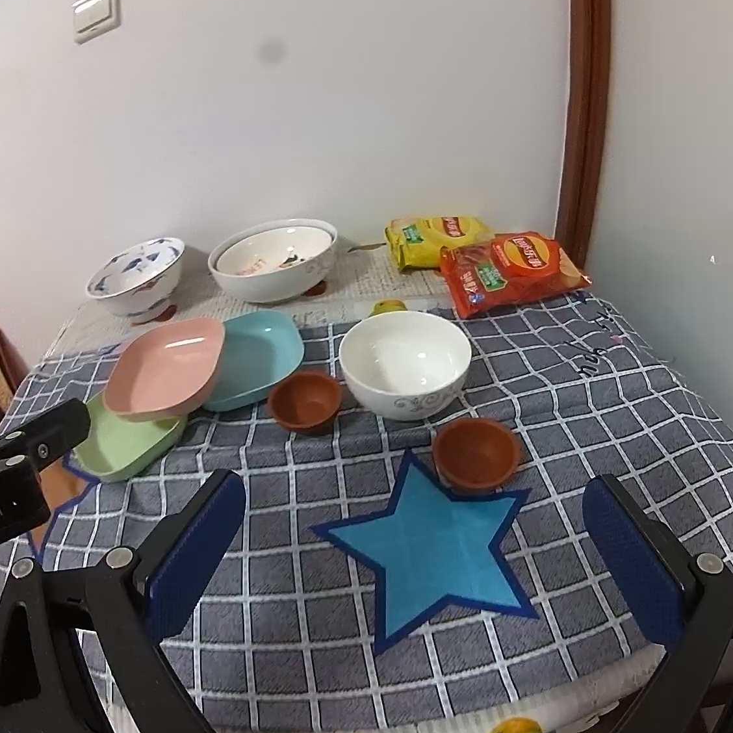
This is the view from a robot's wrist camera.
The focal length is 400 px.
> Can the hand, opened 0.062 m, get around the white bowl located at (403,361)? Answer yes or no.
no
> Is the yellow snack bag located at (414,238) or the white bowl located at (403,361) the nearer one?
The white bowl is closest.
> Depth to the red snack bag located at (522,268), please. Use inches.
I'd estimate 19.9 in.
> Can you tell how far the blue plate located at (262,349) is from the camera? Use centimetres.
Around 46.0 cm.
